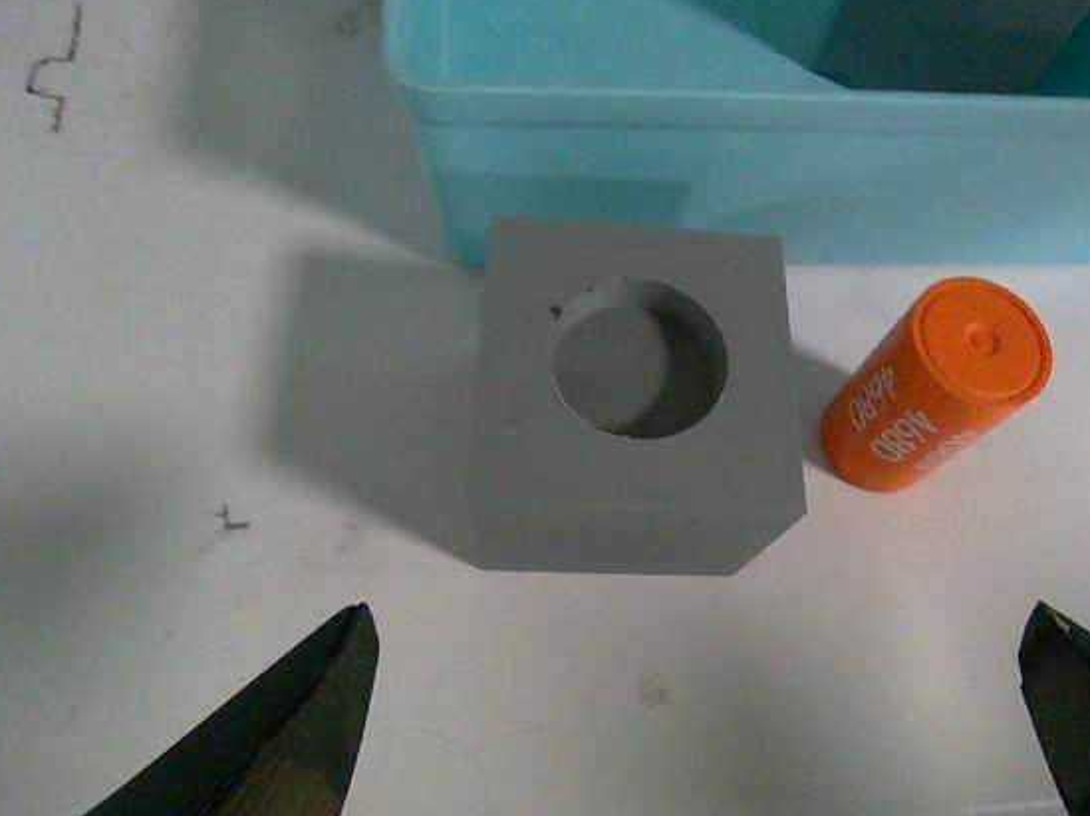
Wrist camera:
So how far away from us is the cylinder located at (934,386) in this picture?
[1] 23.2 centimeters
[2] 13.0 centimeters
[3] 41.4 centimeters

1

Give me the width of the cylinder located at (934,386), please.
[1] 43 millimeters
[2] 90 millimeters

1

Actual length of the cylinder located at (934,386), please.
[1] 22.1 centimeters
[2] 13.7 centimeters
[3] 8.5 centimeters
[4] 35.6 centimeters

3

